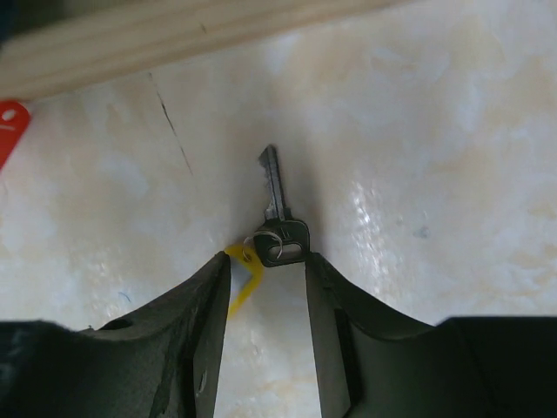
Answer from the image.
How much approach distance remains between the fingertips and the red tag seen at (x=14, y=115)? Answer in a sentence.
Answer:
The forward offset of the red tag seen at (x=14, y=115) from the gripper's fingertips along the approach axis is 0.041m.
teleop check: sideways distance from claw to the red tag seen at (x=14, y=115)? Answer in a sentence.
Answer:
For the fingers to line up with the red tag seen at (x=14, y=115), the hand should shift 0.106m to the left.
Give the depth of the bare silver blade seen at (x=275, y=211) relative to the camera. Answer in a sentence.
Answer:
Measured from the camera, the bare silver blade seen at (x=275, y=211) is 0.151m away.
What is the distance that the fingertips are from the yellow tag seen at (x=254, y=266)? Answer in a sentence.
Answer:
Measured at the fingertips, my distance to the yellow tag seen at (x=254, y=266) is 0.010m.
